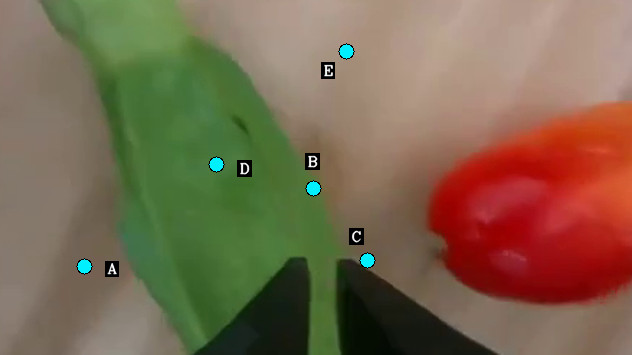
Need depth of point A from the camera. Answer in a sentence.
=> I'd say 0.159 metres.
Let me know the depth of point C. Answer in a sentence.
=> It's 0.192 metres away.
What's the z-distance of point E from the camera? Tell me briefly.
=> 0.169 metres from the camera.
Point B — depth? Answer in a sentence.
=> The camera is 0.169 metres from point B.
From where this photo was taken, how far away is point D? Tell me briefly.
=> Around 0.135 metres.
